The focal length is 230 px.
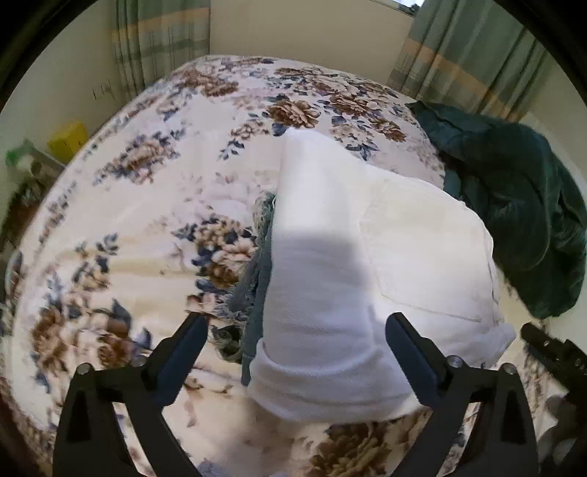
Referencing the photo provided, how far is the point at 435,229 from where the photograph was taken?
189mm

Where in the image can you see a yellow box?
(68, 141)

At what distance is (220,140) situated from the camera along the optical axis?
46.4cm

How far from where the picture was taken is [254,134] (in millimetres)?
491

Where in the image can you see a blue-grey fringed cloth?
[257,268]

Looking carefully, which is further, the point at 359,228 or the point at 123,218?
the point at 123,218

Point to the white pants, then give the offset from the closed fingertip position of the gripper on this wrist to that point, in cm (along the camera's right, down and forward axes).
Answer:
(330,257), offset (2.3, -2.9, 1.7)

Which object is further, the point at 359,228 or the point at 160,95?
the point at 160,95

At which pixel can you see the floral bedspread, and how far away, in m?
(139, 220), 0.338 m

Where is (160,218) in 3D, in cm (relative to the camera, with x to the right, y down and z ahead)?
(-24.1, -5.5, 34.8)

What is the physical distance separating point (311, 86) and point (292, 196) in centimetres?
77.0

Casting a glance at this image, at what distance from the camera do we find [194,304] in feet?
0.974

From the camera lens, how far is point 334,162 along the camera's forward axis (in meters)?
0.191

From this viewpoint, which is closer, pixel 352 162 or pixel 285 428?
pixel 352 162

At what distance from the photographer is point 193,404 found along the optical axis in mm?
231

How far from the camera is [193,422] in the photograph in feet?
0.712

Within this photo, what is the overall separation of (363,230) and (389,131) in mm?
630

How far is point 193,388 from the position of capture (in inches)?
9.58

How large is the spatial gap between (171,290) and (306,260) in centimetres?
25.5

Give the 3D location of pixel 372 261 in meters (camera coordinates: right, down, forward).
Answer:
(0.057, 0.009, 0.160)

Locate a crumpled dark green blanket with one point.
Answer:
(514,191)

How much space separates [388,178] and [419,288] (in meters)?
0.111
